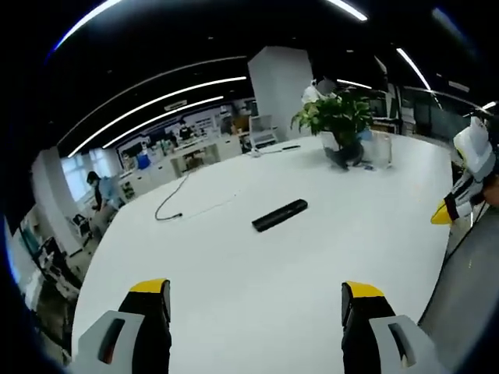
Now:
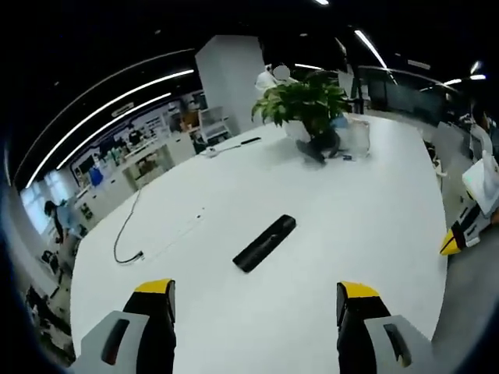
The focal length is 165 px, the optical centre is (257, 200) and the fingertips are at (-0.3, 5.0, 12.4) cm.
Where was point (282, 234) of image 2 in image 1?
[295, 211]
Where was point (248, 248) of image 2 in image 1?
[267, 216]
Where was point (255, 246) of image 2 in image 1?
[273, 215]
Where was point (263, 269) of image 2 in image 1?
[274, 232]
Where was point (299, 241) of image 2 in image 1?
[307, 218]
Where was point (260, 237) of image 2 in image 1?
[278, 210]
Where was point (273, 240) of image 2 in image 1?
[287, 214]
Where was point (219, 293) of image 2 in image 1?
[234, 243]
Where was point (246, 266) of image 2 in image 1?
[261, 228]
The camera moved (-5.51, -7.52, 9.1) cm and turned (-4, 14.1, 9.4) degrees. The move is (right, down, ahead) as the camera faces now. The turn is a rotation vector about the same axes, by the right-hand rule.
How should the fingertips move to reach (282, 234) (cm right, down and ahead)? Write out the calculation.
Match in image 1: (295, 211)
Lens distortion: small
Corrected for the turn = (295, 211) rotated by (4, -14.1, -9.4) degrees = (254, 196)
Parallax in y = 196 - 234 = -38 px
Pixels from centre = 196 - 200 = -4 px
Depth = (focal length × move down - pixels from centre × move ahead) / parallax = (165 × (-7.52) - (-4) × 9.1) / (-38) = (-1240.8 - (-36.4)) / (-38) = -1204.4 / (-38) = 31.7 cm
Right of the camera = (x - centre x) × depth / focal length = (282 - 257) × 31.7 / 165 = 4.8 cm
Down from the camera = (y - centre y) × depth / focal length = (234 - 200) × 31.7 / 165 = 6.5 cm
From the fingertips = (right, down, depth) - fingertips = (4.8, 6.5, 31.7) - (-0.3, 5.0, 12.4) = (5.1, 1.5, 19.3) cm
Between the fingers? no
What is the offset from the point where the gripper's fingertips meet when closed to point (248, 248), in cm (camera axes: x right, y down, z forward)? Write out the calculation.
Match in image 1: (267, 216)
Lens distortion: small
Corrected for the turn = (267, 216) rotated by (4, -14.1, -9.4) degrees = (228, 206)
Parallax in y = 206 - 248 = -42 px
Pixels from centre = 206 - 200 = 6 px
Depth = (focal length × move down - pixels from centre × move ahead) / parallax = (165 × (-7.52) - 6 × 9.1) / (-42) = (-1240.8 - 54.6) / (-42) = -1295.4 / (-42) = 30.8 cm
Right of the camera ≈ -1.8 cm
Down from the camera ≈ 9.2 cm
From the fingertips = (right, down, depth) - fingertips = (-1.8, 9.2, 30.8) - (-0.3, 5.0, 12.4) = (-1.5, 4.2, 18.4) cm
Between the fingers? no
